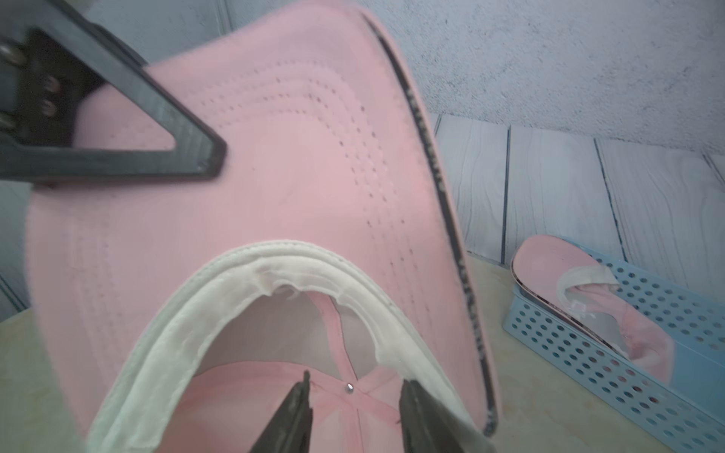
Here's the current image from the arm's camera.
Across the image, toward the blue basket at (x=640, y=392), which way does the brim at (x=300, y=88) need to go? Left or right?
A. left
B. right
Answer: B
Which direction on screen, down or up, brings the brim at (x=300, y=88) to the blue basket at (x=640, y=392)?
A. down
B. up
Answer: A
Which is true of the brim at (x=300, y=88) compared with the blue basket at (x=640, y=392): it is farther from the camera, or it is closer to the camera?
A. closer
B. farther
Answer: A
